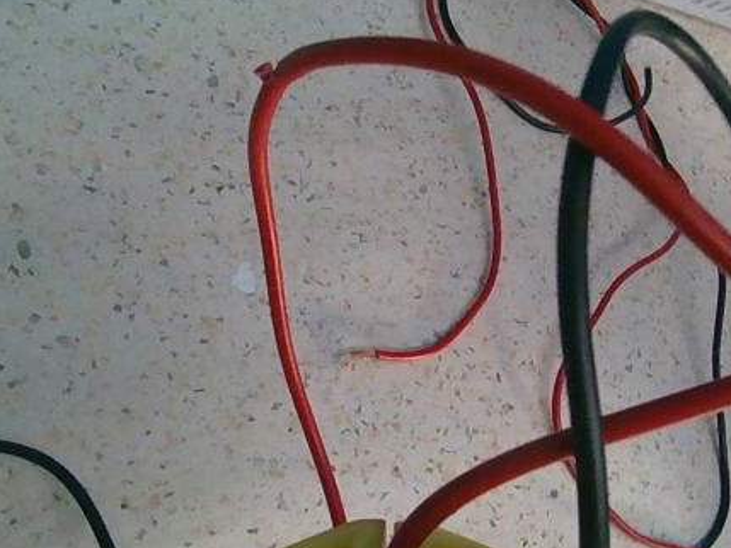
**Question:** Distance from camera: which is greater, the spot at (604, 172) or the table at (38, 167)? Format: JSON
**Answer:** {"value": "spot at (604, 172)"}

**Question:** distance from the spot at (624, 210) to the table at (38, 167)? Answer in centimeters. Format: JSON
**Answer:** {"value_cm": 24.4}

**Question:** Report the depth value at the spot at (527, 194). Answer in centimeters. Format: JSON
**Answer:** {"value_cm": 28.3}

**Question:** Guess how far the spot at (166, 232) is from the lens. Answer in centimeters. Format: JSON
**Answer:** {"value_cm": 20.7}

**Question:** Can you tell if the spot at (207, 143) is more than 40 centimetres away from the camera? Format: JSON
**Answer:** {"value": false}

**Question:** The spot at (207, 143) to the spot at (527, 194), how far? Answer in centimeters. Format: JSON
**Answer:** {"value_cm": 13.6}

